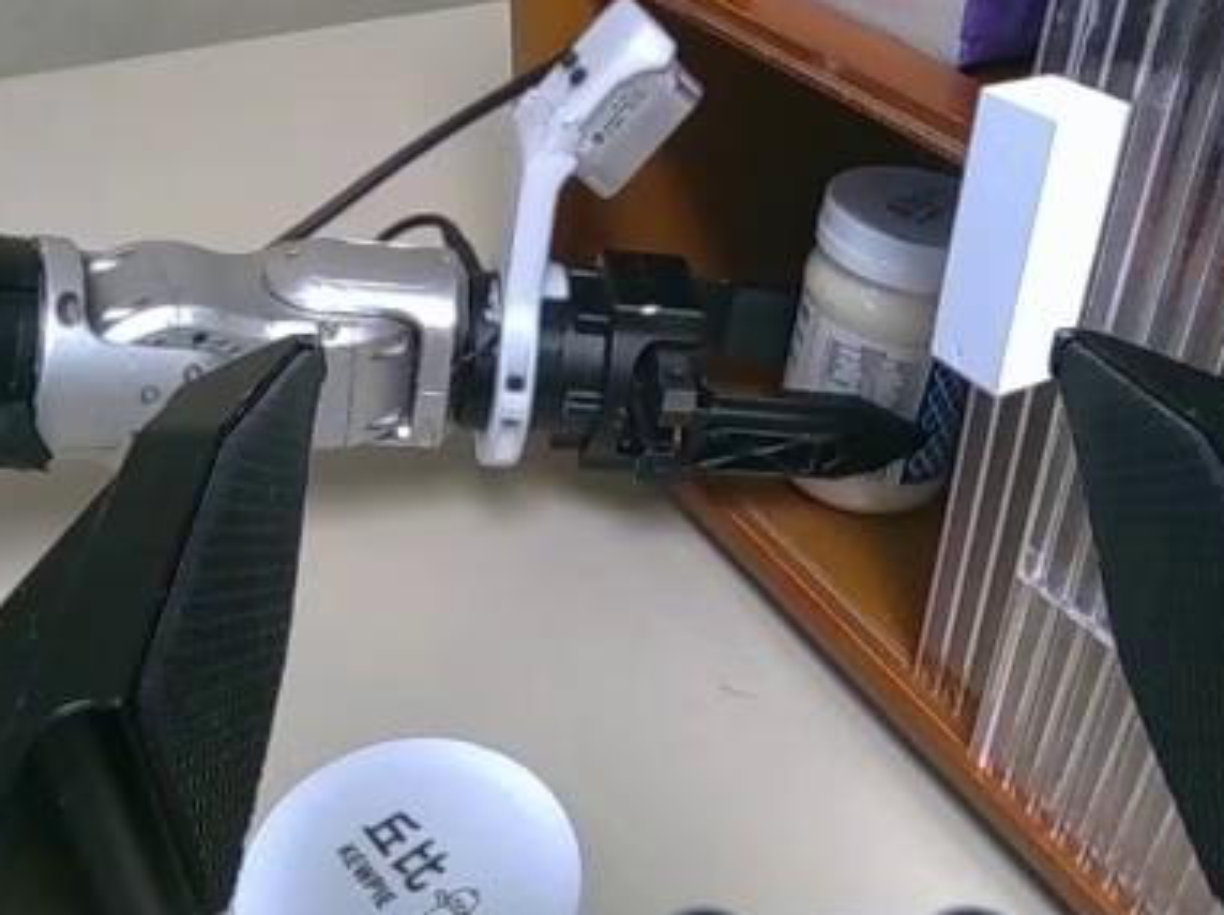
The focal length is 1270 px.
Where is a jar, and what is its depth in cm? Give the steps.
Pixel: (885, 216)
Edges: (875, 168), (875, 512)
Size in the image = 512 − 168 = 344 px
Actual size ≈ 9.1 cm
Depth = focal length × actual size / size in the image = 1270 × 9.1 / 344 = 33.6 cm
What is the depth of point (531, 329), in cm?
32.7
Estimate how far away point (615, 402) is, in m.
0.34
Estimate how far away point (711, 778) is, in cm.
29.3
